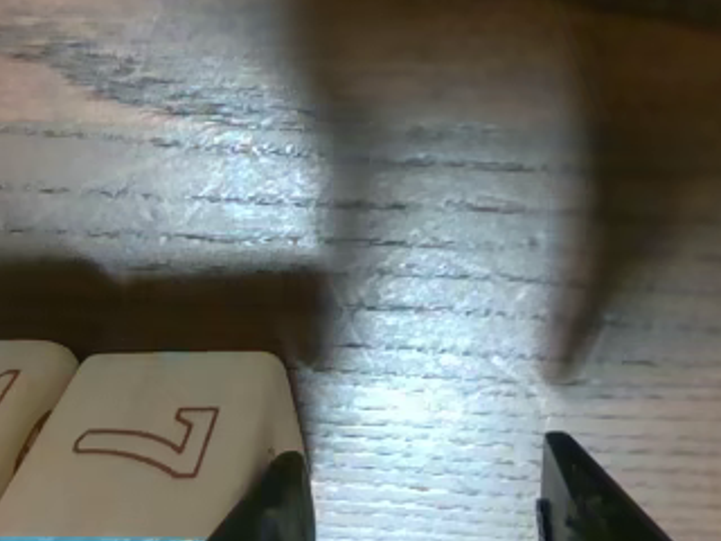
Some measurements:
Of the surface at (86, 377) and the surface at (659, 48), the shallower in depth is the surface at (659, 48).
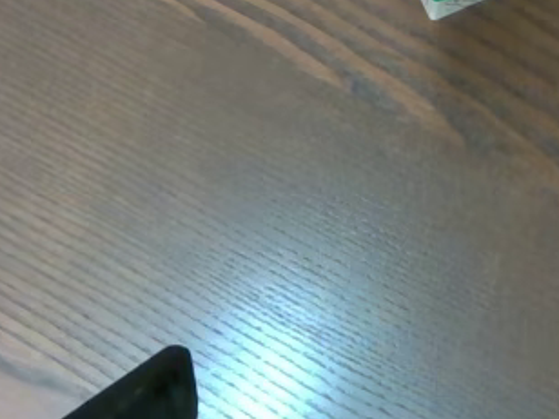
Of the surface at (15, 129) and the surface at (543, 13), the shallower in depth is the surface at (543, 13).
